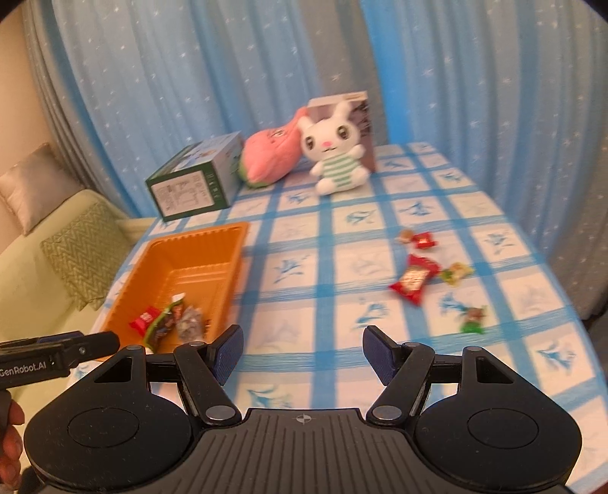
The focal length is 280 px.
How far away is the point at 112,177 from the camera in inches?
47.63

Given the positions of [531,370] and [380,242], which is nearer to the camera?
[531,370]

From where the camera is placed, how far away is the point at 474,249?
39.1 cm

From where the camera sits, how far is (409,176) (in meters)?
0.594

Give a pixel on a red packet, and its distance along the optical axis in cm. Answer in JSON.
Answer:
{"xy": [414, 279], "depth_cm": 34.7}

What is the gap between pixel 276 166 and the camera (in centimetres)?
64.9

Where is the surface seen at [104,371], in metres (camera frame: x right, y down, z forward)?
(-0.059, 0.032, 0.065)

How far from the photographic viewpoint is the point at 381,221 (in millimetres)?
489

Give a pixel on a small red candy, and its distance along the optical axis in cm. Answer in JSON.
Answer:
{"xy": [424, 240], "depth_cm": 40.9}

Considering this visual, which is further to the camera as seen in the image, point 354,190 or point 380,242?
point 354,190

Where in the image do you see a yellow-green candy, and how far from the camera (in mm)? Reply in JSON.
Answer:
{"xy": [456, 273], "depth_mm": 356}

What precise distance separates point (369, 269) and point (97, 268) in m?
1.210

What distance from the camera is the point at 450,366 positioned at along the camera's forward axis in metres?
0.078

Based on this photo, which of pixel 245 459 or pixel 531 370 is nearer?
pixel 245 459

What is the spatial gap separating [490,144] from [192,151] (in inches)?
34.46

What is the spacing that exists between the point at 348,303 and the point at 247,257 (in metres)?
0.209

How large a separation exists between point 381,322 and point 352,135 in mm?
383

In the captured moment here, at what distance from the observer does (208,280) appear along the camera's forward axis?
0.478 meters

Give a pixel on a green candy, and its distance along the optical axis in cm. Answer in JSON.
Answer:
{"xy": [472, 325], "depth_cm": 29.2}

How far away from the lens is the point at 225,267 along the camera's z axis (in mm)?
493

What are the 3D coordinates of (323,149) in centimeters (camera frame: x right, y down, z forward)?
(4.2, -23.0, 54.6)
